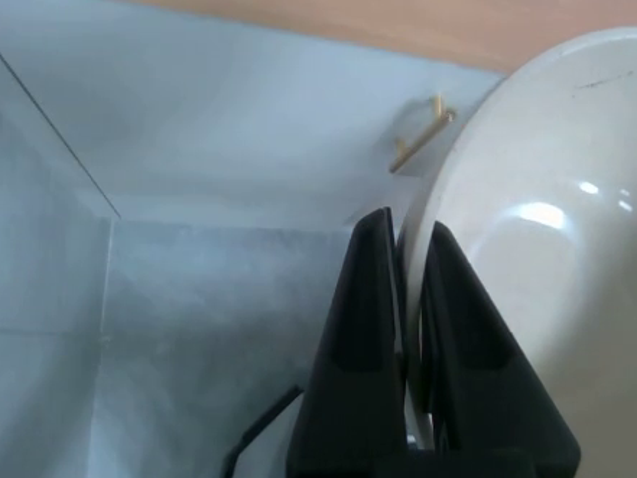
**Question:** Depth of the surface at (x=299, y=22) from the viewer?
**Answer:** It's 29.4 cm away.

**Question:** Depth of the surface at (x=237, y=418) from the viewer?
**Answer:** It's 96.5 cm away.

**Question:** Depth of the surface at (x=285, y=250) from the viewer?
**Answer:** It's 100.3 cm away.

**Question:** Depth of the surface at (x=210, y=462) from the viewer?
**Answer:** It's 95.0 cm away.

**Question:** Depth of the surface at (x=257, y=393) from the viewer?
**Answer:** It's 97.4 cm away.

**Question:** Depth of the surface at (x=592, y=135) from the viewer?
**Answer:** It's 14.6 cm away.

